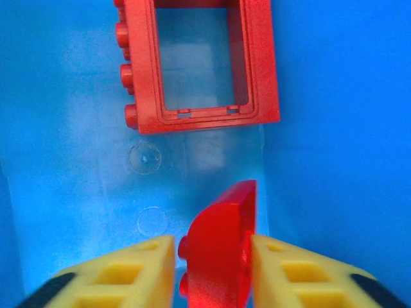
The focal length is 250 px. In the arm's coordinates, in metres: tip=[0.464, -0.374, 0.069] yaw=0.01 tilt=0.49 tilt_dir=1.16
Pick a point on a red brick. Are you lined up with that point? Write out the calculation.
Red brick: pixel (218, 257)
Spot straight below the gripper: (212, 249)
Gap right in the picture ≈ 0.000 m
Gap up in the picture ≈ 0.000 m
Picture right, in the arm's axes = (cos(yaw), sin(yaw)) = (cos(0.01), sin(0.01)) = (1.000, 0.010)
Picture up, in the arm's axes = (-sin(yaw), cos(yaw)) = (-0.010, 1.000)
Move = gap right × picture right + gap up × picture up = 0.000 × (1.000, 0.010) + 0.000 × (-0.010, 1.000) = (0.000, 0.000) m
Target = tip + move = (0.464, -0.374) + (0.000, 0.000) = (0.464, -0.374) m
Length of the move = √(0.000² + 0.000²) = 0.000 m
Lined up (within 0.02 m)? 0.000 < 0.02, so yes
